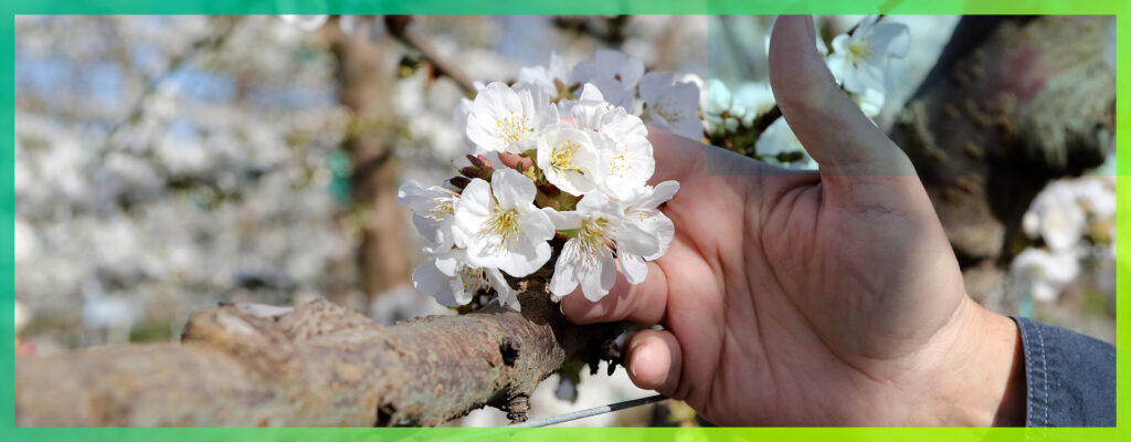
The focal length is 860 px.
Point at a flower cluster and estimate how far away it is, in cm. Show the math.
Location: (555, 182)
Endpoints: (421, 291), (688, 83)
Size in the image = √((688 - 421)² + (291 - 83)²) = 338 px
Actual size ≈ 13.0 cm
Distance from the camera = focal length × actual size / size in the image = 860 × 13.0 / 338 = 33.1 cm
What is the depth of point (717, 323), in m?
0.417
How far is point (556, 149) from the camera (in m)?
0.324
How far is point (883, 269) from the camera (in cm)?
36.4
